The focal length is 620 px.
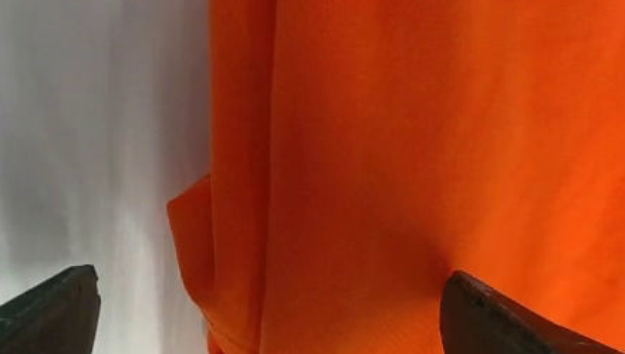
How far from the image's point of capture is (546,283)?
0.634 ft

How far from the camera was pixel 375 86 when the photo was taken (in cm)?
14.2

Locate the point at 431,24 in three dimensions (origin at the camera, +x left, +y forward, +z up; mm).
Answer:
(-26, 142, 34)

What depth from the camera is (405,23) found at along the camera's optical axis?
13.9 cm

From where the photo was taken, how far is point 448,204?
6.32 inches

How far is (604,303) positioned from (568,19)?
98mm

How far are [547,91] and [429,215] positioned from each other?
48 mm

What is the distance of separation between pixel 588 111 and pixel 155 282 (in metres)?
0.13

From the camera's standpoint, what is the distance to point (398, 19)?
0.14 metres

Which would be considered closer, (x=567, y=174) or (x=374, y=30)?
(x=374, y=30)

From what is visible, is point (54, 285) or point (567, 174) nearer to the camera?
point (54, 285)

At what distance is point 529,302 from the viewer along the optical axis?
19.1cm

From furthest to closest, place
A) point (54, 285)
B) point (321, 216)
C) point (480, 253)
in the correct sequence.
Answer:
point (480, 253) > point (321, 216) > point (54, 285)

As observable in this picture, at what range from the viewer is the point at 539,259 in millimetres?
188

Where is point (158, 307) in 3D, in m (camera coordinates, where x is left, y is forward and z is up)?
(0.044, 0.171, -0.037)

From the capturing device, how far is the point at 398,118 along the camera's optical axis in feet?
0.48

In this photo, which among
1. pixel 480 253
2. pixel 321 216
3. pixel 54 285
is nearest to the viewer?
pixel 54 285

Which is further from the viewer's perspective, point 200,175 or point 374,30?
point 200,175

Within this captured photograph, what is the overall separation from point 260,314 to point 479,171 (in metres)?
0.07

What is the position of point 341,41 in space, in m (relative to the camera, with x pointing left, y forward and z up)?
(-0.006, 0.135, 0.029)

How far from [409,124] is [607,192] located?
8.4 centimetres

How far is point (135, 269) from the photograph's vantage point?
163mm

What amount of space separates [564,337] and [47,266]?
12.0cm
